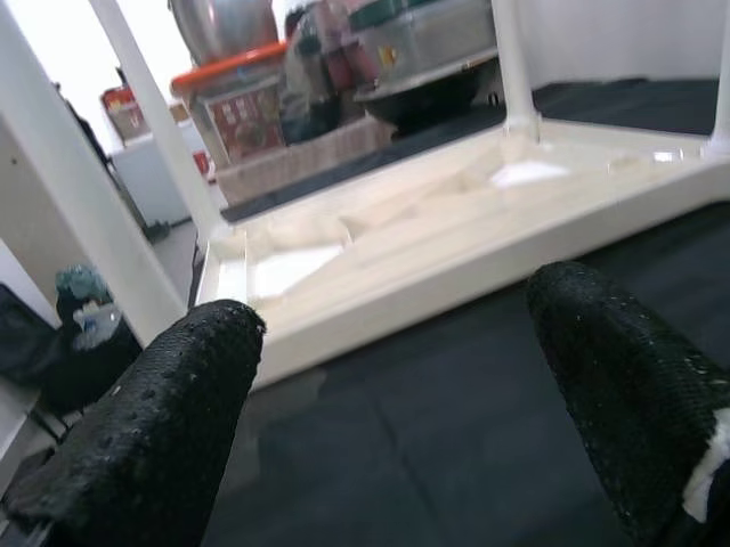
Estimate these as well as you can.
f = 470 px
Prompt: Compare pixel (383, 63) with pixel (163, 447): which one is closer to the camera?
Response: Pixel (163, 447)

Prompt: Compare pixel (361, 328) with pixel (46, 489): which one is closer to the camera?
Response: Pixel (46, 489)

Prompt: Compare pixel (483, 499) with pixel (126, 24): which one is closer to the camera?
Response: Pixel (483, 499)

